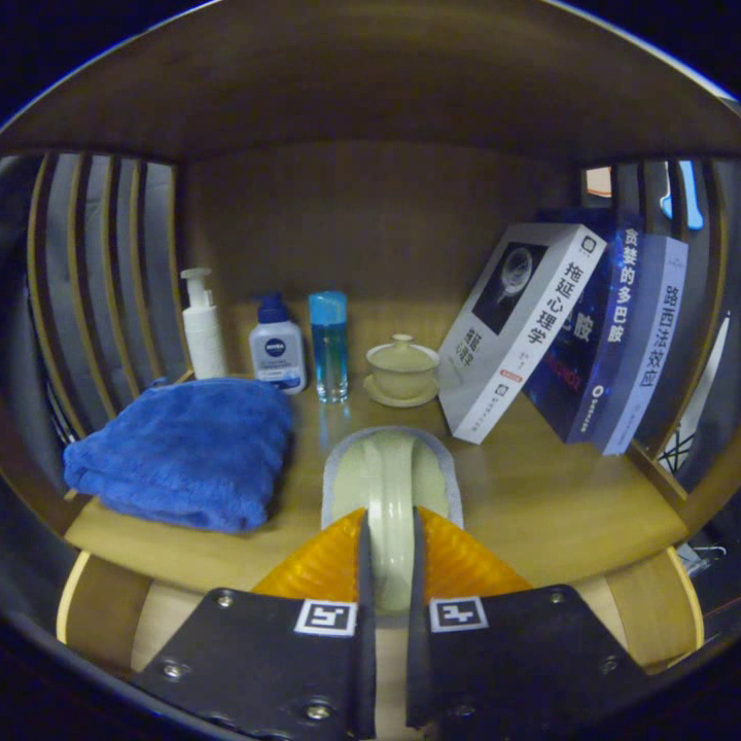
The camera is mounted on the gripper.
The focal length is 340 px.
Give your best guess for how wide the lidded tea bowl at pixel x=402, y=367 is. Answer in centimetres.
Approximately 7.2 cm.
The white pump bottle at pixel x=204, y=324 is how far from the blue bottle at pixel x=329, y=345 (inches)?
Approximately 6.3 in.
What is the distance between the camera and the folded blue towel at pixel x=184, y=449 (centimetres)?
Approximately 21.0 cm.
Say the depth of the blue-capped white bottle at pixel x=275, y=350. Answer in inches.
Approximately 14.8 in.
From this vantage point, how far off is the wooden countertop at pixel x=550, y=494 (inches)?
Approximately 10.1 in.
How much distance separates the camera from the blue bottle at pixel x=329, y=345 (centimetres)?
Approximately 36.4 cm.
